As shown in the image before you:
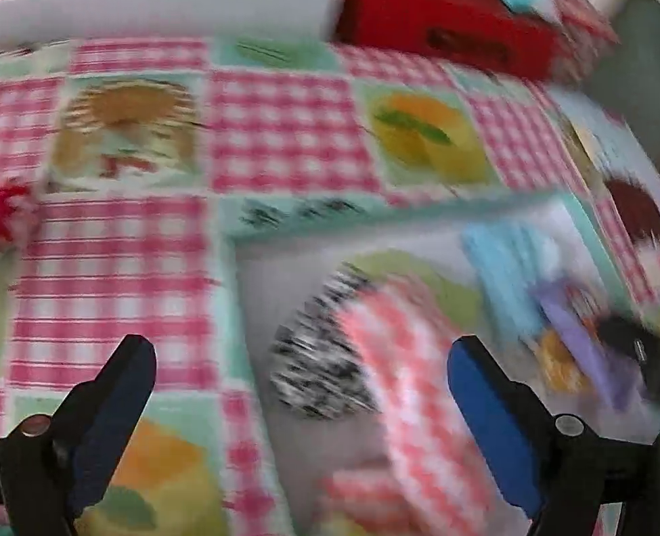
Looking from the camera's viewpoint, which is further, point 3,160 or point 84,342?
point 3,160

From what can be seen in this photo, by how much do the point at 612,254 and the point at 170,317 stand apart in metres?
0.386

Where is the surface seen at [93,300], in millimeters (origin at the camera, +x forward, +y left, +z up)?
(206, 132, -21)

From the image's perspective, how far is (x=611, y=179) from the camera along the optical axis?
393mm

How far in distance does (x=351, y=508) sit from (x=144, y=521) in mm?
102

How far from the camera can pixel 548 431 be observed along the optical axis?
75 millimetres

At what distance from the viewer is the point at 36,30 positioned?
293mm

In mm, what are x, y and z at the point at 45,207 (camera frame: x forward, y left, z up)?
(219, 182, 35)

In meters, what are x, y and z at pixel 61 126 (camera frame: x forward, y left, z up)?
(0.244, 0.196, 0.100)

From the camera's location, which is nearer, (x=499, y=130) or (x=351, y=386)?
(x=351, y=386)

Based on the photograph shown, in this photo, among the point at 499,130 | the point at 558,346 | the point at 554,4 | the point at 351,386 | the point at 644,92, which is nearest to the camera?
the point at 351,386

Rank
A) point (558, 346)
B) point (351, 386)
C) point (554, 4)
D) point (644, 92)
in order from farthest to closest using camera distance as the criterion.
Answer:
point (644, 92)
point (554, 4)
point (558, 346)
point (351, 386)

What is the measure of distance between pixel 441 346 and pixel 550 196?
0.211 metres

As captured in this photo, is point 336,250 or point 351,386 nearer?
point 351,386

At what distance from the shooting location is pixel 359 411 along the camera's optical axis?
216mm

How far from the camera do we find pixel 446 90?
1.211 ft

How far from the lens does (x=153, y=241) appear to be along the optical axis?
0.758ft

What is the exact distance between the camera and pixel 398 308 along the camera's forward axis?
7.27 inches

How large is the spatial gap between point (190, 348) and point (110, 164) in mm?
138

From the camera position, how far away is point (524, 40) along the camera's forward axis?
0.477m

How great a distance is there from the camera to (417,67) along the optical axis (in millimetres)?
375

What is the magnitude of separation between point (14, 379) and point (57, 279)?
65 mm

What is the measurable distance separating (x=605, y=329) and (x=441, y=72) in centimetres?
31.3
